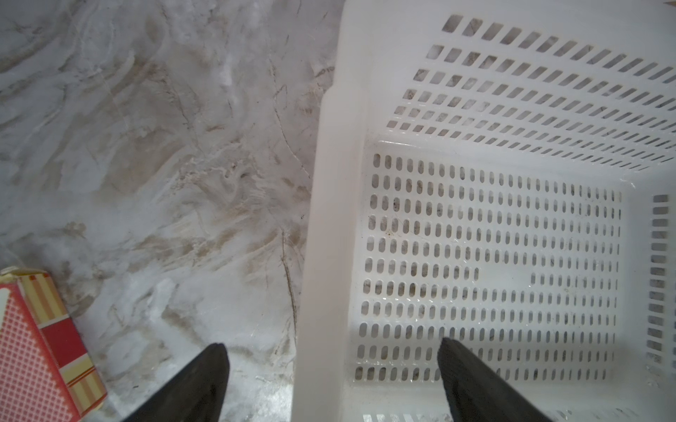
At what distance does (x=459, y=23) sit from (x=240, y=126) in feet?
0.479

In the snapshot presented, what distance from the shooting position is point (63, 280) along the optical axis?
15.8cm

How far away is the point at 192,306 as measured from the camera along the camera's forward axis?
170mm

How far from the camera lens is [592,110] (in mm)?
141

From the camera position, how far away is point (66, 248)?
6.25 inches

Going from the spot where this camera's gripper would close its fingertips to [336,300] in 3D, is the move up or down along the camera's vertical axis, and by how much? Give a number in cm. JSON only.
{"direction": "up", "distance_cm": 2.4}

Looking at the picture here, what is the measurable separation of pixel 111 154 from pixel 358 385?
23.8 cm

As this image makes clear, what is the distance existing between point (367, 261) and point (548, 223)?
0.165 metres

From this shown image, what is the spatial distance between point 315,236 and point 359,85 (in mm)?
52

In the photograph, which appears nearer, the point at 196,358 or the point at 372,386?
the point at 196,358

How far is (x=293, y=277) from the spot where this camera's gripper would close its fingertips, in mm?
92

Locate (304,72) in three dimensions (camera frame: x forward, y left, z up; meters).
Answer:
(0.185, 0.024, 0.106)

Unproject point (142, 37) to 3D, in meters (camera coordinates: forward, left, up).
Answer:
(0.168, 0.137, 0.121)

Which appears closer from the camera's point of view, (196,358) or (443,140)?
(196,358)

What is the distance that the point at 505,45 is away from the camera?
0.108m

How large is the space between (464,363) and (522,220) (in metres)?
0.178

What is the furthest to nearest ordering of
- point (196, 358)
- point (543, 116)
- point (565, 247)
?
point (565, 247), point (543, 116), point (196, 358)

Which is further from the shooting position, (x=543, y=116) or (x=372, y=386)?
(x=372, y=386)

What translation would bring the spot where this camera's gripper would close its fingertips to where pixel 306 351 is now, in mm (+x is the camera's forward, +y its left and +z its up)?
(-16, 10, 9)

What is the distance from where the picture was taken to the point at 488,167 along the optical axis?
0.198 metres

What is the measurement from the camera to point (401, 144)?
188mm

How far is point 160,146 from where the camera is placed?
16.9cm

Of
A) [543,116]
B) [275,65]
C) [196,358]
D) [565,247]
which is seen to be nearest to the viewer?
[196,358]

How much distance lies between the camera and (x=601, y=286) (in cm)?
21.5

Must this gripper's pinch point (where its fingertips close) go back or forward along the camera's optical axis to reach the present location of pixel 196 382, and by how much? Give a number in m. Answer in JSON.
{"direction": "back", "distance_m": 0.022}

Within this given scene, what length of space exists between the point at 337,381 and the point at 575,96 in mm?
185

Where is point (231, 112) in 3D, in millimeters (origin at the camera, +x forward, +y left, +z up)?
(176, 77, 74)
